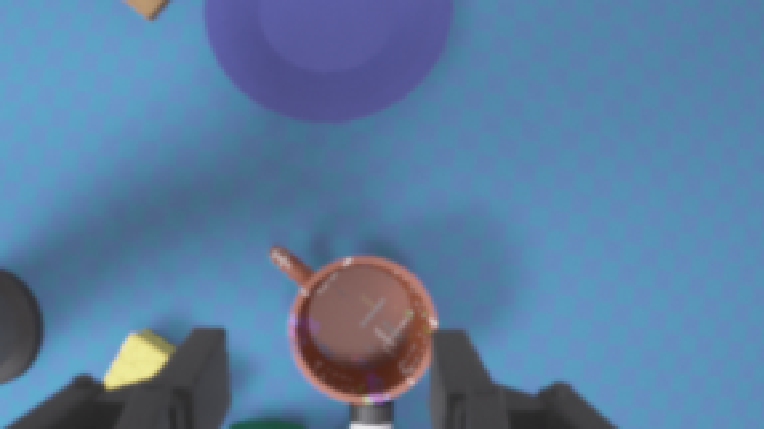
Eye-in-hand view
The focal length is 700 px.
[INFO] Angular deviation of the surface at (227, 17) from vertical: 76°
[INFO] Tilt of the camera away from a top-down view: 4°
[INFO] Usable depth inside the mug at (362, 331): 7.7 centimetres
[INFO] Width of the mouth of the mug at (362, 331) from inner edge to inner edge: 7.9 centimetres
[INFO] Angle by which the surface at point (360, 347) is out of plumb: 90°
